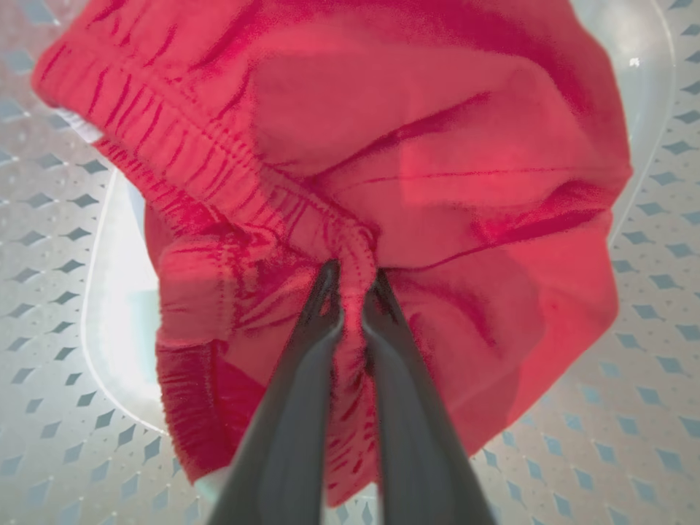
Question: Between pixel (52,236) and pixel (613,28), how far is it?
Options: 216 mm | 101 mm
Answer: 216 mm

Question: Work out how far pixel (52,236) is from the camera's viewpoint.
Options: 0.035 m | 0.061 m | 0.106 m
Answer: 0.106 m

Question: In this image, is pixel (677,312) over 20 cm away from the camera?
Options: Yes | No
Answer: No

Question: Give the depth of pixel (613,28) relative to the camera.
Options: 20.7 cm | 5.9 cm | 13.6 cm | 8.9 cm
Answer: 13.6 cm

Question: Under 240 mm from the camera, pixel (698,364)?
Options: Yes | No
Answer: Yes

